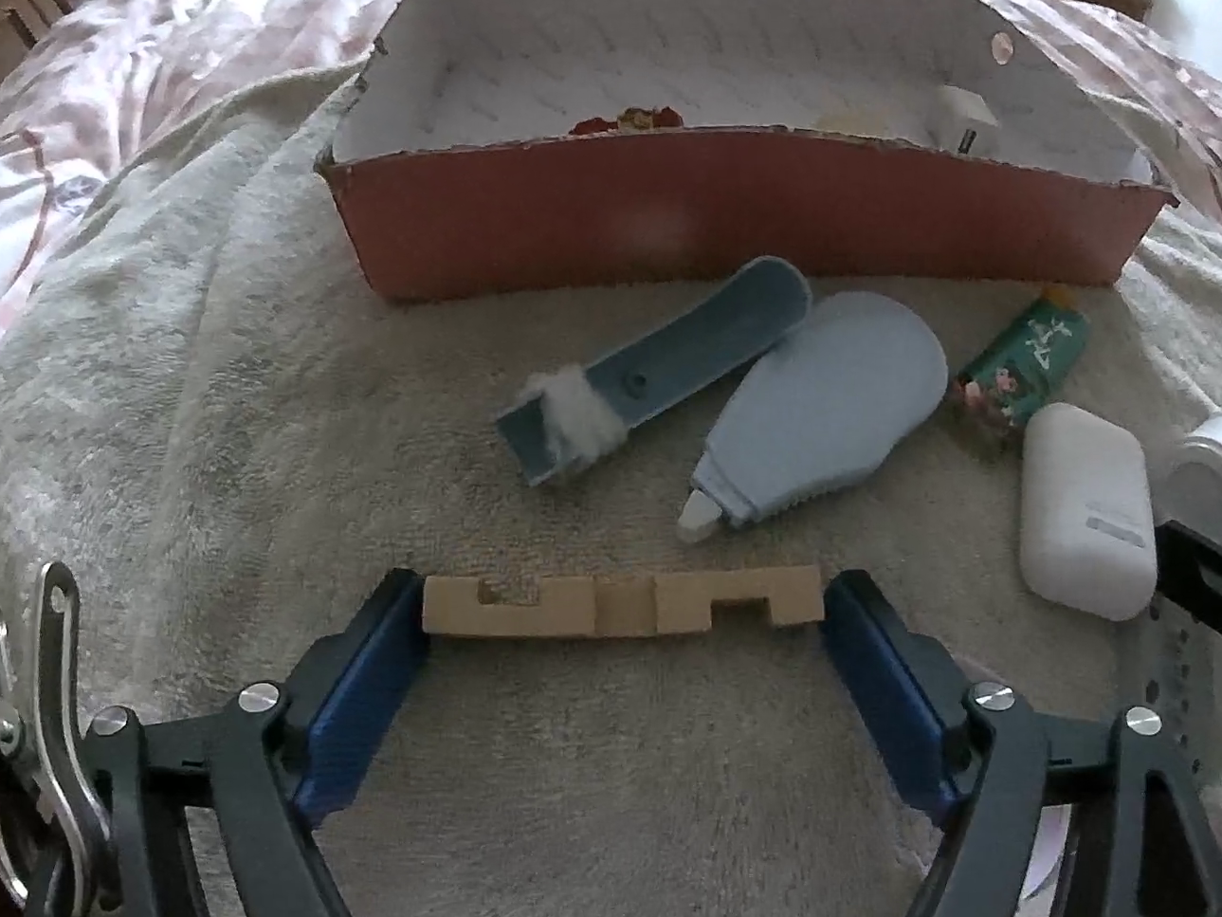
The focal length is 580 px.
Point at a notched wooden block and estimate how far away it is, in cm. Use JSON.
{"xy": [624, 605], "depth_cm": 10.5}
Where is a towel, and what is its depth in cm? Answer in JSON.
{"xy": [159, 430], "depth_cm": 12.1}
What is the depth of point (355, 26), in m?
0.305
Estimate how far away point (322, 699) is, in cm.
6.8
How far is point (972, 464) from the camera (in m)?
0.129
